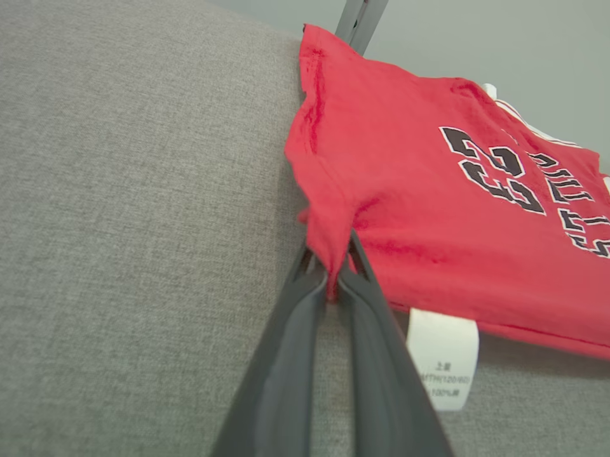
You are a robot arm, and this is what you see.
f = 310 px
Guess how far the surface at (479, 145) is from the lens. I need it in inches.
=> 11 in.
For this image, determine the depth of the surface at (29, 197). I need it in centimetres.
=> 13 cm.
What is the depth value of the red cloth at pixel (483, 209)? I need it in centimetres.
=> 20 cm.
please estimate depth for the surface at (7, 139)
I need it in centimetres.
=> 14 cm.
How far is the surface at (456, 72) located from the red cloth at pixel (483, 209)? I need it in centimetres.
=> 64 cm.
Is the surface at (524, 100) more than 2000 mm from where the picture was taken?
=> Nope.
